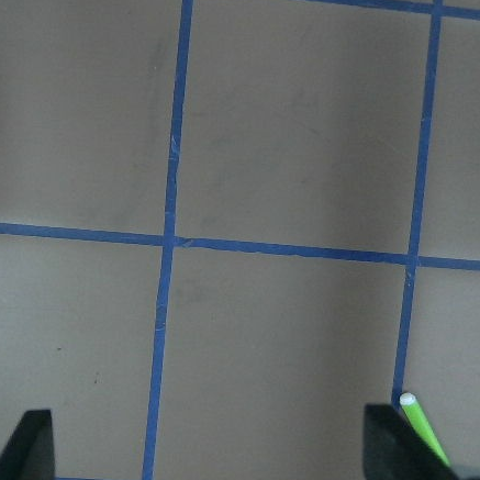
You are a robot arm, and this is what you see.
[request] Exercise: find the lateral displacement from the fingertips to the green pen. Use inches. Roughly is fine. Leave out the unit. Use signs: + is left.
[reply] -9
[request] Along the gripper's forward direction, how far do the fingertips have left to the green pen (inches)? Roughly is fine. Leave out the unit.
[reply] 13
